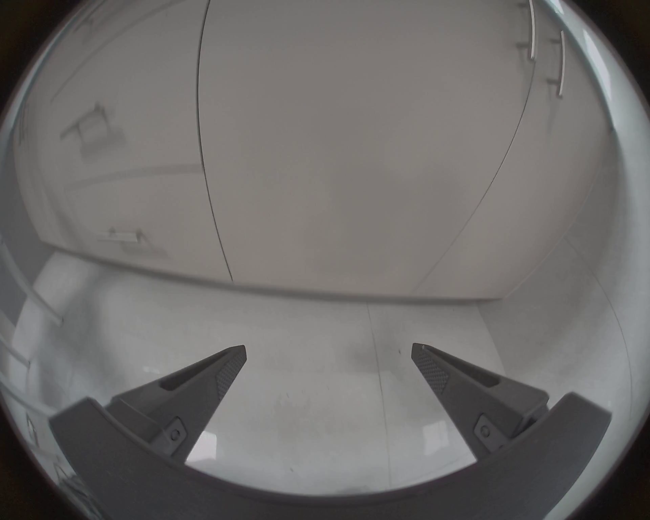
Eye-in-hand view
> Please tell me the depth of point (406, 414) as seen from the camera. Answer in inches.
10.9
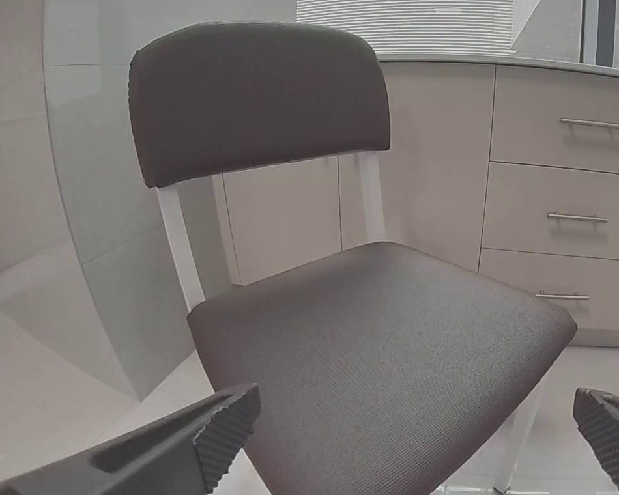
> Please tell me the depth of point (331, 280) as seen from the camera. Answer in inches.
19.2
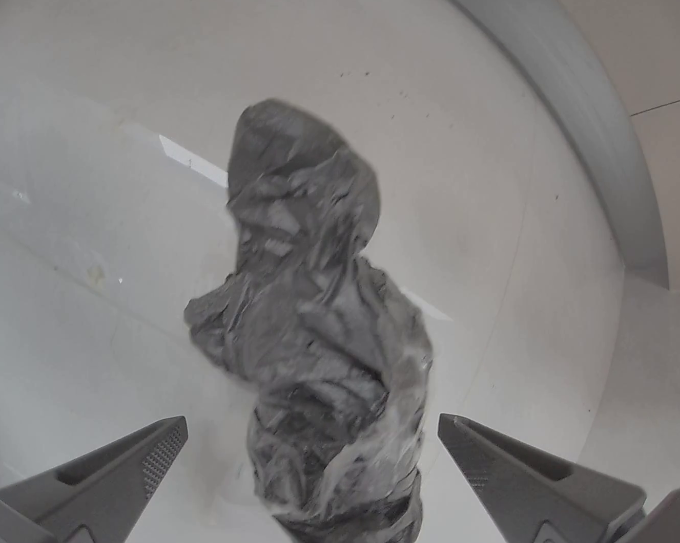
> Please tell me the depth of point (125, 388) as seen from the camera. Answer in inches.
4.0
